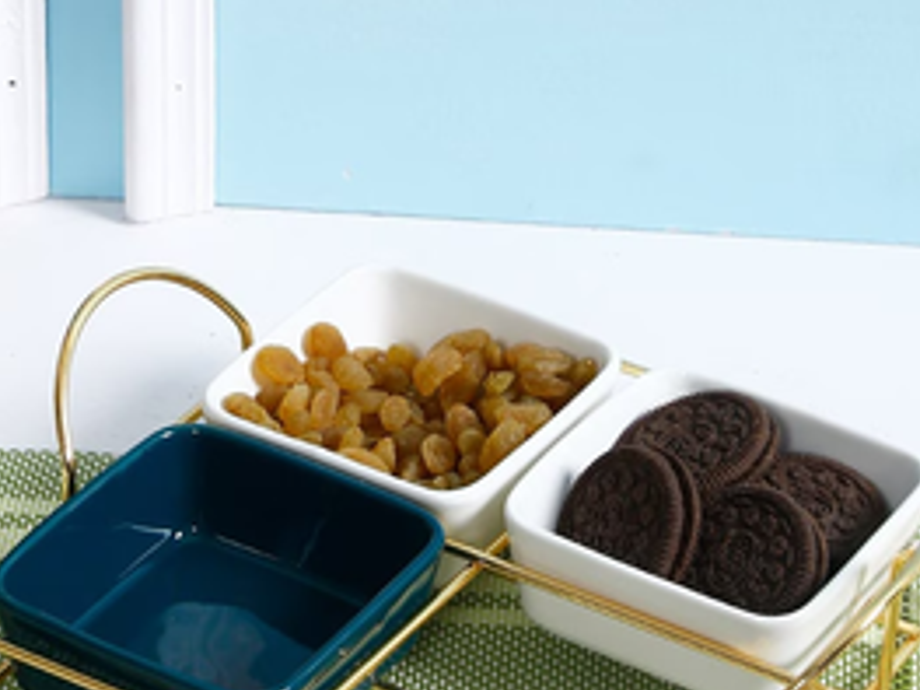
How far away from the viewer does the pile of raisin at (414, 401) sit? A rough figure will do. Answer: around 112 centimetres
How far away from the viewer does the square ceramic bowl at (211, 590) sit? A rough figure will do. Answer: around 107 centimetres
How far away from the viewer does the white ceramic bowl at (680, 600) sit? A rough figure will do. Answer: around 101 centimetres
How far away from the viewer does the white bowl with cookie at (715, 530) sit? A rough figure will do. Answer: around 104 centimetres
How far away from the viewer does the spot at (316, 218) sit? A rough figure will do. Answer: around 131 centimetres
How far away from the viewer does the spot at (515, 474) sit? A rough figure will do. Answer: around 107 centimetres
